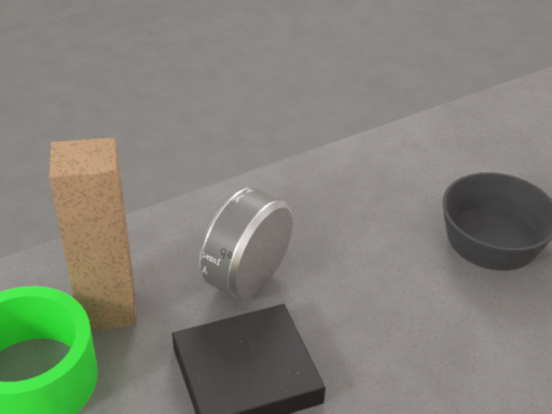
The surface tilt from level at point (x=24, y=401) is 90°.
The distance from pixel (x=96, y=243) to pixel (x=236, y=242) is 10.2 cm.
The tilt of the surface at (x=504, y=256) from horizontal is 75°.
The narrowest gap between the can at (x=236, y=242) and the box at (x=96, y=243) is 5.2 cm.
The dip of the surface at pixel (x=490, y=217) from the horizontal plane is 0°.
